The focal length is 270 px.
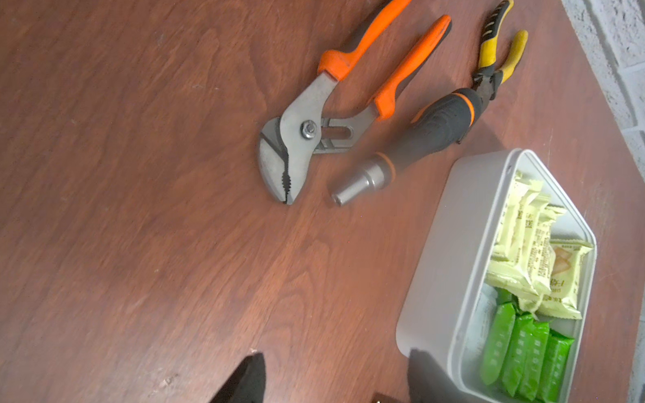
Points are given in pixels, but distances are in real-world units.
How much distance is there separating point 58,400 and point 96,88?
0.453ft

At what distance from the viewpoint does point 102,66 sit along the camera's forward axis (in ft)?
0.462

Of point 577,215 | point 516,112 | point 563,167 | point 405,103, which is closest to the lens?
point 405,103

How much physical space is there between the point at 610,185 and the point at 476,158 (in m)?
0.428

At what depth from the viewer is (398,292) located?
0.225 metres

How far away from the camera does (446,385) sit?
71 millimetres

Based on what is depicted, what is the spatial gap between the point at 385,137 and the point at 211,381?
0.194 meters

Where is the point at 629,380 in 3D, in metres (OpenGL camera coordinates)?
(0.649, -0.352, -0.525)

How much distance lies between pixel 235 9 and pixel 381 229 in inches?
6.68

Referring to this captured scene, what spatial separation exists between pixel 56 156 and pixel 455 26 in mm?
312

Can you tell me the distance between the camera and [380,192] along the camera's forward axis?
0.216 metres

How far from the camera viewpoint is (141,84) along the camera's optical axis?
0.148 metres

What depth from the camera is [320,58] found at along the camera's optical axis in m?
0.192

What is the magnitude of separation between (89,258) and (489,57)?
0.344m

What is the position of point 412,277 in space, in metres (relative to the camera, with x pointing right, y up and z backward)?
(0.079, -0.062, -0.232)

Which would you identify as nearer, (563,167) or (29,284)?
(29,284)

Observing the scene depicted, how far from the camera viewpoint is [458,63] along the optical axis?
259 millimetres

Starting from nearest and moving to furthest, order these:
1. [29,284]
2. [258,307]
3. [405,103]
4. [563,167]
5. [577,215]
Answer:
[29,284]
[258,307]
[405,103]
[577,215]
[563,167]

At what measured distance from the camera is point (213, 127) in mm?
162

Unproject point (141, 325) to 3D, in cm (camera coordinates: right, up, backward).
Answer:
(-9.3, -6.0, -14.7)

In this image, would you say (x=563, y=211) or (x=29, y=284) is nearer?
(x=29, y=284)

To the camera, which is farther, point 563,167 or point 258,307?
point 563,167

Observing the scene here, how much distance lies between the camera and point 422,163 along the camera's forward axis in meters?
0.237
